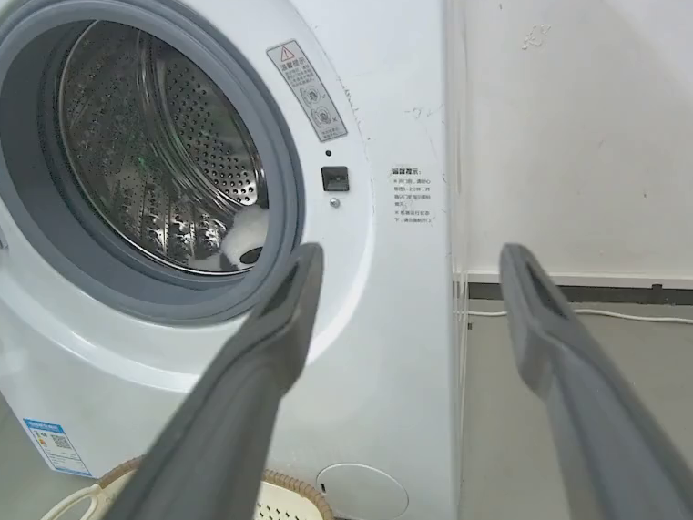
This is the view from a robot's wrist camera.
1. Who is nearer to the camera, pixel [354, 431] or pixel [325, 189]?
pixel [325, 189]
2. Who is nearer to the camera, pixel [653, 25] or pixel [434, 427]?
pixel [434, 427]
3. Who is nearer to the camera, pixel [231, 234] or pixel [524, 170]?
pixel [231, 234]
4. what's the real distance pixel [637, 355] to pixel [231, 234]
Report lengths in inches.
30.0
